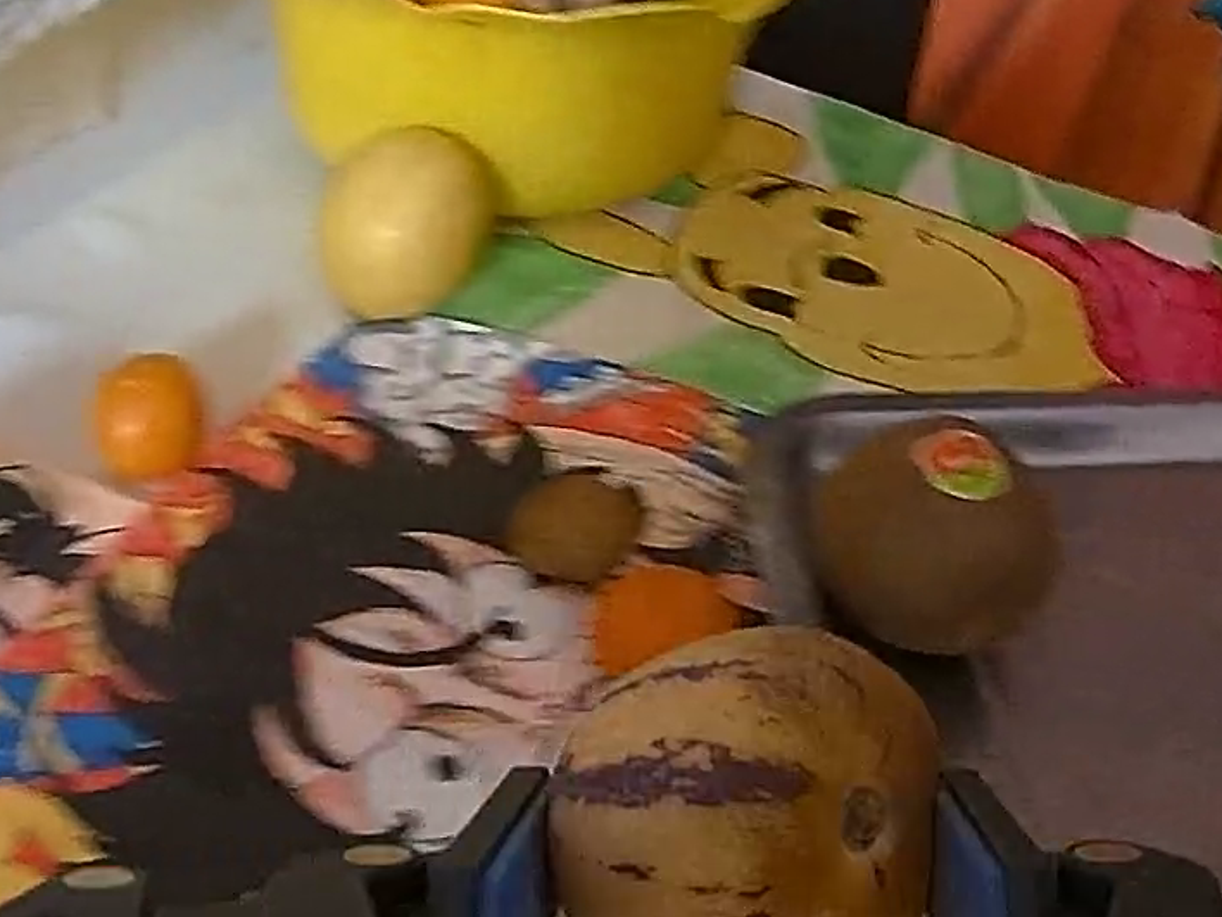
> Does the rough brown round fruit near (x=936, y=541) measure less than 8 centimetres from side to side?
Yes.
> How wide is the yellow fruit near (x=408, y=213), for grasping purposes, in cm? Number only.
5.5
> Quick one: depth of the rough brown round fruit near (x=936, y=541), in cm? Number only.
29.3
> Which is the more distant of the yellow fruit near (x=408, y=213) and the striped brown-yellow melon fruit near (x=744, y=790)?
yellow fruit
